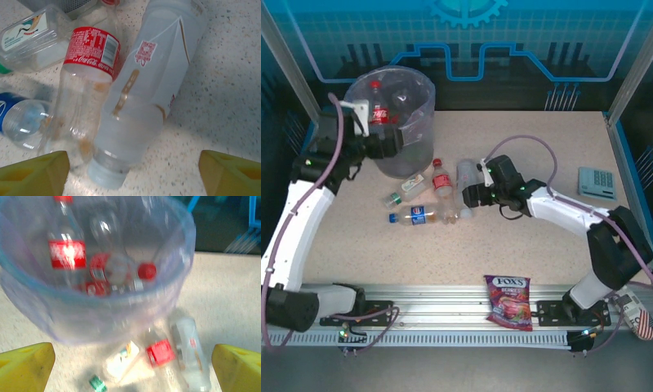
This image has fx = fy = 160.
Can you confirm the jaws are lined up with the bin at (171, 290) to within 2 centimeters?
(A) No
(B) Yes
A
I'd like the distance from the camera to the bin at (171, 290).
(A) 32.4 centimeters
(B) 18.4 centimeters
B
